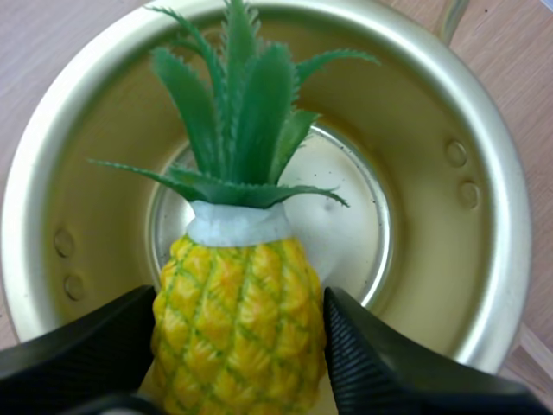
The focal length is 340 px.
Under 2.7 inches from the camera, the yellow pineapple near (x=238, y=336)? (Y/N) N
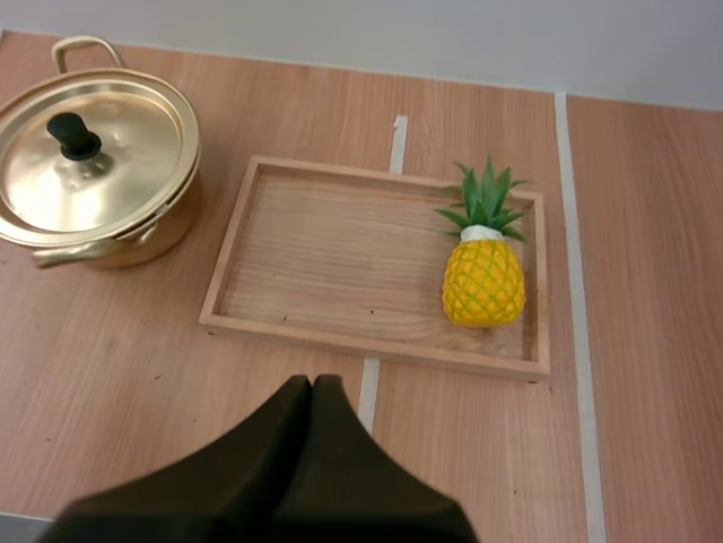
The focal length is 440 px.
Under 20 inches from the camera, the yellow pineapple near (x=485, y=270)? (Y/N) Y
